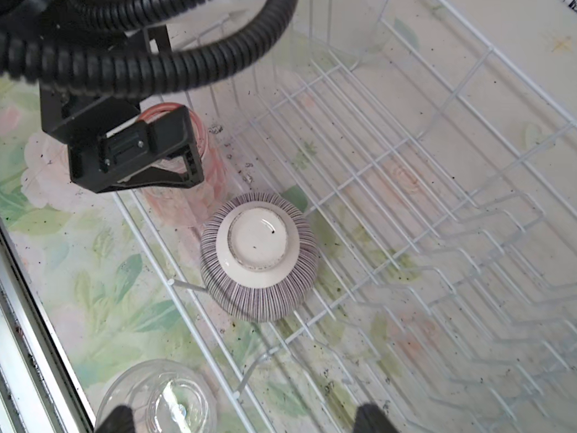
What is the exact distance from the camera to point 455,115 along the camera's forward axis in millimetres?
451

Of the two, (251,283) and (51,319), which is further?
(51,319)

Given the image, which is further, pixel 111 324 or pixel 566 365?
pixel 566 365

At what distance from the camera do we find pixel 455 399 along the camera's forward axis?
354 mm

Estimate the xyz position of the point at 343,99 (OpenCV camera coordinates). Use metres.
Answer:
(0.061, -0.127, 0.443)

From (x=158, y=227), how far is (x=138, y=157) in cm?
20.8

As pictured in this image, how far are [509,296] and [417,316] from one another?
0.094m

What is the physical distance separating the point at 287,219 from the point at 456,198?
0.205 meters

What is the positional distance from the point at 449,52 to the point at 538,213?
0.203 m

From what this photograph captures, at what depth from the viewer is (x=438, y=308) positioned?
0.378 metres

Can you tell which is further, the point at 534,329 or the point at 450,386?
the point at 534,329

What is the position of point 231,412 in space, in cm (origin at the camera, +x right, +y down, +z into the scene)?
(-5.3, 16.4, 33.0)

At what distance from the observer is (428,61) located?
0.473 m

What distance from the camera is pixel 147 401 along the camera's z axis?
324 millimetres

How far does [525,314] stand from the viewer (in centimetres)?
38.5

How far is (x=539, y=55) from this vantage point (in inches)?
19.24

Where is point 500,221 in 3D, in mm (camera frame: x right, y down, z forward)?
(215, 5, 414)

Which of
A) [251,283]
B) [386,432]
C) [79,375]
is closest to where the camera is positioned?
[386,432]

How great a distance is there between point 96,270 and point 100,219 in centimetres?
5.1

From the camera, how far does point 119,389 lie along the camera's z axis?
1.064 feet

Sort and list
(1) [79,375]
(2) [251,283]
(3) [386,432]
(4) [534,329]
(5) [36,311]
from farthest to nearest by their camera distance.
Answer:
(4) [534,329], (5) [36,311], (1) [79,375], (2) [251,283], (3) [386,432]

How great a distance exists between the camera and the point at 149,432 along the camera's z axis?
31.6 centimetres

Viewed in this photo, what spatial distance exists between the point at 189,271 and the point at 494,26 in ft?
1.534
